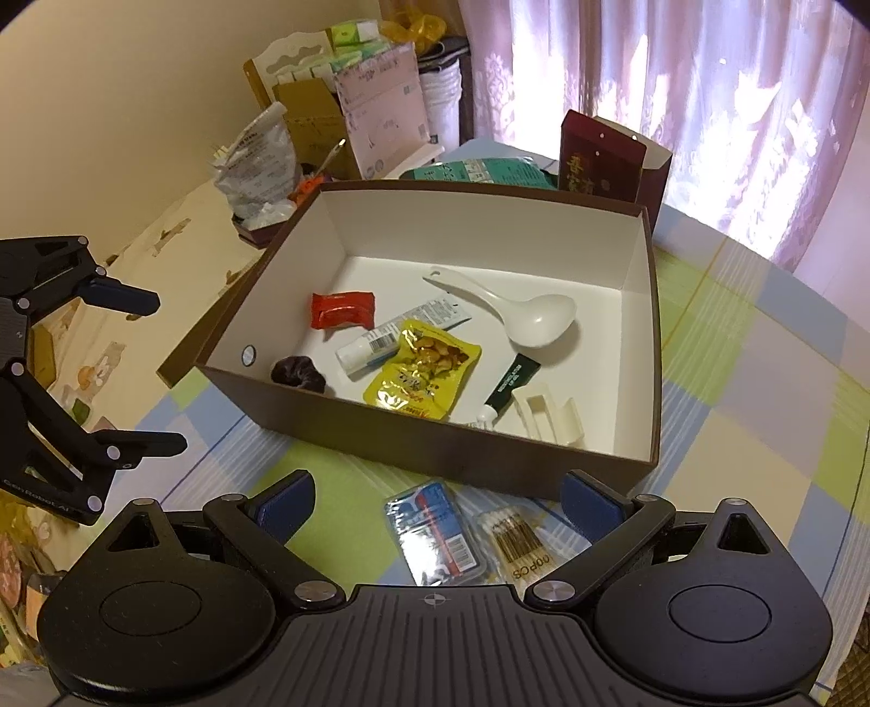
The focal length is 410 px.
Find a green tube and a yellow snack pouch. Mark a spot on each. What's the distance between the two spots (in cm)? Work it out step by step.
Green tube: pixel (510, 386), depth ~ 36.3 cm
Yellow snack pouch: pixel (424, 370), depth ~ 37.7 cm
Offset across the image ~ 7.9 cm
Depth offset = 37.7 - 36.3 = 1.4 cm
Total distance = sqrt(offset across the image**2 + depth offset**2) = sqrt(7.9**2 + 1.4**2) = 8.0 cm
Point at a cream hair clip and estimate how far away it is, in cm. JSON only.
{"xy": [548, 415], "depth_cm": 32.8}
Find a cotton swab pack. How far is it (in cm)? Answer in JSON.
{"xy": [517, 538], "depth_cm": 28.0}
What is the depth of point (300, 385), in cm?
37.0
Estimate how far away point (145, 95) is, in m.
0.926
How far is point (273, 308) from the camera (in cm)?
38.1
